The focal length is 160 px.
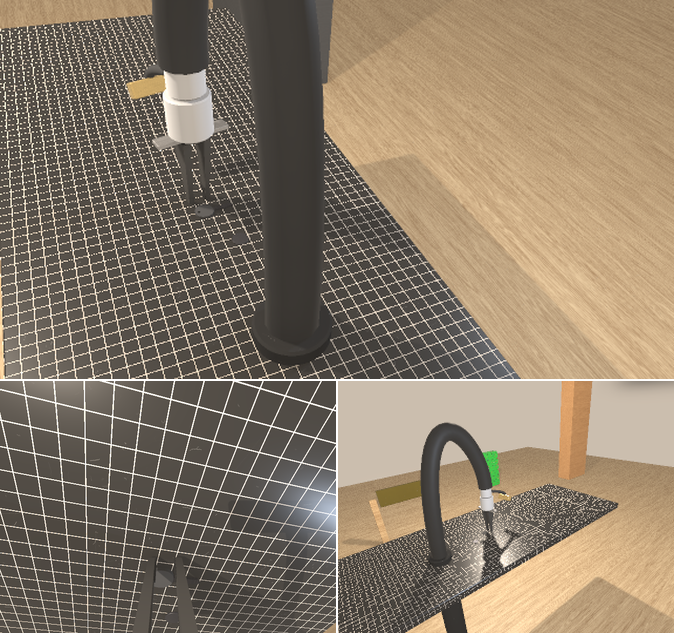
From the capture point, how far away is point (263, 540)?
0.482 feet

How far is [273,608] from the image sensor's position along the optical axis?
19.7cm

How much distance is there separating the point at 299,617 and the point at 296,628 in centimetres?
2.6

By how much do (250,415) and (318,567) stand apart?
0.552ft

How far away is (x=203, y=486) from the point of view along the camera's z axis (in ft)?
0.398

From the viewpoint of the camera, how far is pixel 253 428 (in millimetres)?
103

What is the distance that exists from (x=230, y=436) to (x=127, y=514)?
0.094 meters

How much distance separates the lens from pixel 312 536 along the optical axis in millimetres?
146

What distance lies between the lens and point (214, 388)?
0.093 m

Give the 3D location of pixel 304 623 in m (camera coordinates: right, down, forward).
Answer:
(0.180, 0.153, 0.213)

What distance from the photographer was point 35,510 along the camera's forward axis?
127mm

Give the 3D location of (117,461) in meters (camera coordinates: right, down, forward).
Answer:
(-0.034, -0.032, 0.111)

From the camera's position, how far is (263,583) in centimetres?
17.5

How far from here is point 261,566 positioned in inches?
6.39

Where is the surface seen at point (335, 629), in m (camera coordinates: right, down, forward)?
(1.693, 1.236, 1.638)
